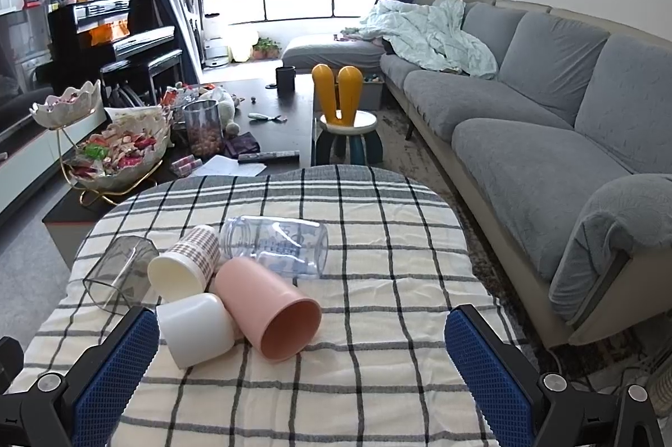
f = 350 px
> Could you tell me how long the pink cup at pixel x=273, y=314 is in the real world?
11.7 cm
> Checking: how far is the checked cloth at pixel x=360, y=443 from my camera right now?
24.2 cm
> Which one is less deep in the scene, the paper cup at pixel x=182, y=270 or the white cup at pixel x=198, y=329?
the white cup
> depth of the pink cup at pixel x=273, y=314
28.6 cm
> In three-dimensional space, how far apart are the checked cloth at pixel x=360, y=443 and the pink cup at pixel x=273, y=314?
13.9 cm
